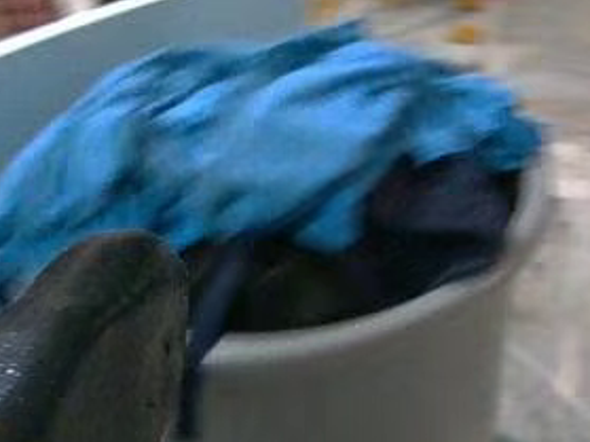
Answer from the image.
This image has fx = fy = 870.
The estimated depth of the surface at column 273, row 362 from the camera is 15in.
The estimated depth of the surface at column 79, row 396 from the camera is 3in.
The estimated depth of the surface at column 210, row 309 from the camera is 17in.
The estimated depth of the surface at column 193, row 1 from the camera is 27in.
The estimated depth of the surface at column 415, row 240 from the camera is 17in.
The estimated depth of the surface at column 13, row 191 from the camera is 19in.
